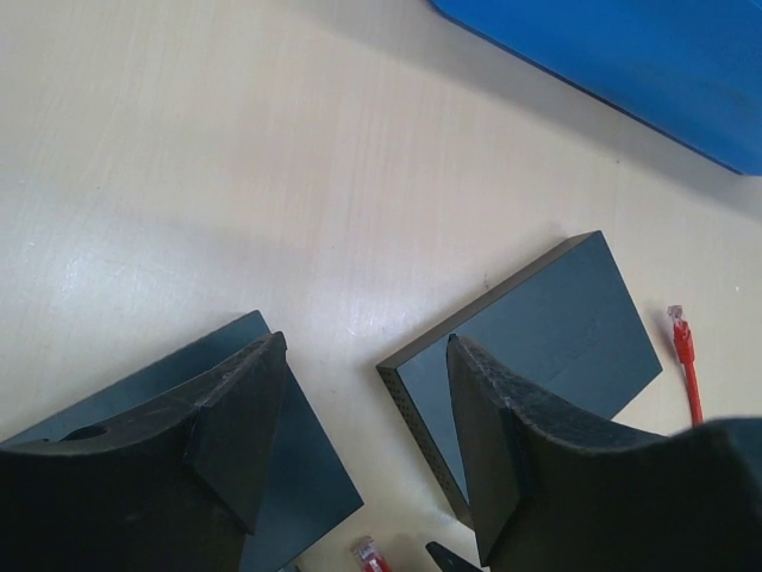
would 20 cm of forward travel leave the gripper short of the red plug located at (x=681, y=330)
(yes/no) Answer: No.
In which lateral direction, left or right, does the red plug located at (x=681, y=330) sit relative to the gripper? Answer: Right.
